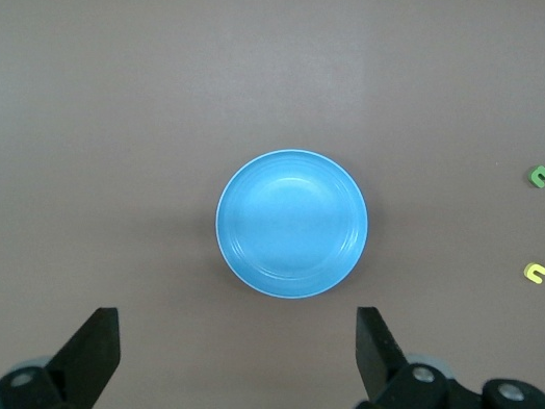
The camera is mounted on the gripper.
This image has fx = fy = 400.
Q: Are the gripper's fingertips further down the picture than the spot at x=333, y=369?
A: No.
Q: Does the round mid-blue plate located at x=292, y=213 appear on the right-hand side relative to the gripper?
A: yes
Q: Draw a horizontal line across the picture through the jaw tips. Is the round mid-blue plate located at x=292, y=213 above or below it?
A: Above.
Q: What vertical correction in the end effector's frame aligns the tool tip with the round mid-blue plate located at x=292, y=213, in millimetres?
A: Down 37 millimetres.
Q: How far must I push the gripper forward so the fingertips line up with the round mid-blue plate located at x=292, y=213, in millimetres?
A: Roughly 373 millimetres.
